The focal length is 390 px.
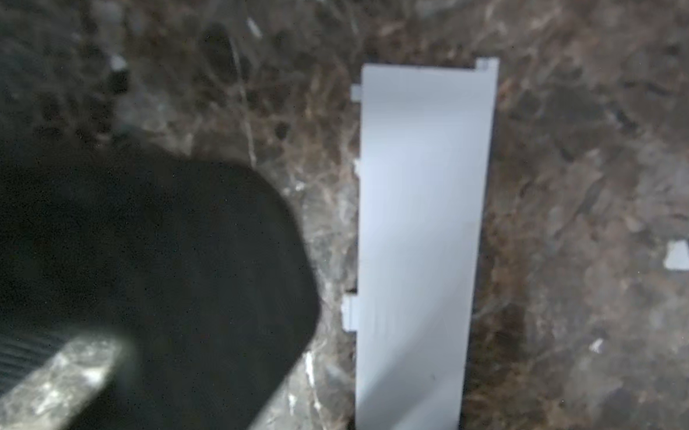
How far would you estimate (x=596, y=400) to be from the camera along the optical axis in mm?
81

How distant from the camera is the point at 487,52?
6.9 cm

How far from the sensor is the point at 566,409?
8.3 centimetres

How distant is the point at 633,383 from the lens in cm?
7.8

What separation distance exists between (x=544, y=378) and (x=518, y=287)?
22 mm

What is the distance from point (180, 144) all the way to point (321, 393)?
0.198 ft

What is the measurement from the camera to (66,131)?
8.9cm

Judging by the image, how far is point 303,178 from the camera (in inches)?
3.22

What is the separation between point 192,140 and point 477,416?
0.085 m

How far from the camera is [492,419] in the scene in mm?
87

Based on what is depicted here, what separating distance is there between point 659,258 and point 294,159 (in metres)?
0.076

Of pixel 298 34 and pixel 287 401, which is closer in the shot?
pixel 298 34

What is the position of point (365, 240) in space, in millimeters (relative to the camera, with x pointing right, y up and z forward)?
(5, -5, 79)

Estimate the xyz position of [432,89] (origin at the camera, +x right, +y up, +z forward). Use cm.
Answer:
(1.7, 2.1, 7.1)

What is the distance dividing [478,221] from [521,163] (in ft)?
0.044

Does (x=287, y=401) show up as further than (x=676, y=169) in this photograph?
Yes

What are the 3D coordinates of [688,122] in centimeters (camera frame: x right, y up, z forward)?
(6.4, 1.6, 6.4)

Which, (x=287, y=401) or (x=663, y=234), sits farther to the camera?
(x=287, y=401)

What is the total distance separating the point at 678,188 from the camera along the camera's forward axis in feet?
0.221

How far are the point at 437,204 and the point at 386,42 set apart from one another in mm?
30

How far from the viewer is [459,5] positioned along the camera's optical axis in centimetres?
6.8
